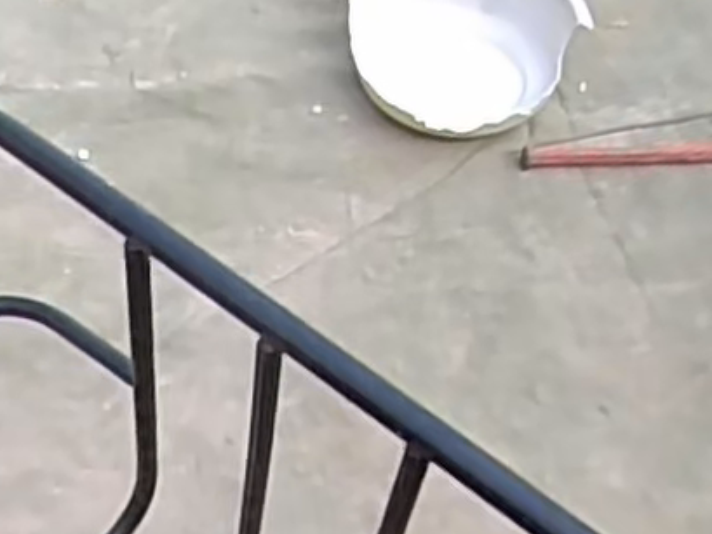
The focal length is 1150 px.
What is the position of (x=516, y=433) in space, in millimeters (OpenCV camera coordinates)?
(108, 112, 774)

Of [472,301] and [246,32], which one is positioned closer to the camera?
[472,301]

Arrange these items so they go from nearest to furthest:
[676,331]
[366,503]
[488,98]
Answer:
1. [366,503]
2. [676,331]
3. [488,98]

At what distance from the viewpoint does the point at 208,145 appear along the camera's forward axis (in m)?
0.906

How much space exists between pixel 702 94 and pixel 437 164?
23.2 cm

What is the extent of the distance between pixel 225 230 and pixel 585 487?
1.060ft

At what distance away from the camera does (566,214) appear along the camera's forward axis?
882 mm

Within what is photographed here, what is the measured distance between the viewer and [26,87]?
0.920m

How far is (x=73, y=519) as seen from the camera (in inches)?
29.00

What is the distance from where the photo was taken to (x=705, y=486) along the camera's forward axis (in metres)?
0.739

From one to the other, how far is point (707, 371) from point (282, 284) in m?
0.306

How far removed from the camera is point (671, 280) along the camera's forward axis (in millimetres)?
859

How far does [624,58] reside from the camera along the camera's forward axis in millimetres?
971

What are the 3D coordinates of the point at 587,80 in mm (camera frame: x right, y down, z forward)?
(190, -152, 961)

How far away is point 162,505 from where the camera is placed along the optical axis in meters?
0.734

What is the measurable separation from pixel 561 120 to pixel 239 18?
280 mm

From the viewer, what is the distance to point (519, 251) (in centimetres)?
86.2

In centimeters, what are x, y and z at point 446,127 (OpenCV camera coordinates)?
(6.8, -10.4, 87.3)

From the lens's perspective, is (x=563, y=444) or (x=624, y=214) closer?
(x=563, y=444)

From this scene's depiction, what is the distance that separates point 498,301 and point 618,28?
29.8 centimetres

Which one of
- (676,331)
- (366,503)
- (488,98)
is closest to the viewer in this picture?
(366,503)

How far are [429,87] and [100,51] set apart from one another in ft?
0.901

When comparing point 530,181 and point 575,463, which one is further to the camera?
point 530,181
